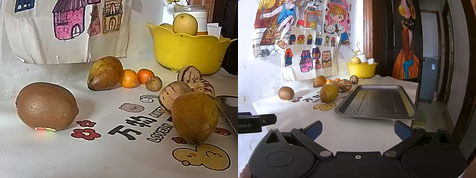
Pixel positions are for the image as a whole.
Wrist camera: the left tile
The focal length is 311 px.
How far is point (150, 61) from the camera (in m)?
0.77
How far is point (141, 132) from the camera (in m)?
0.35
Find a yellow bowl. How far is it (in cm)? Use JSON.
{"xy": [186, 51], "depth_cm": 65.7}
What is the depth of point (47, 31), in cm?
42.3
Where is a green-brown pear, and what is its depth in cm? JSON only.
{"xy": [194, 116], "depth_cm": 31.5}
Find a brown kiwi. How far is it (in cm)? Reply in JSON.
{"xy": [47, 105], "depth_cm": 29.5}
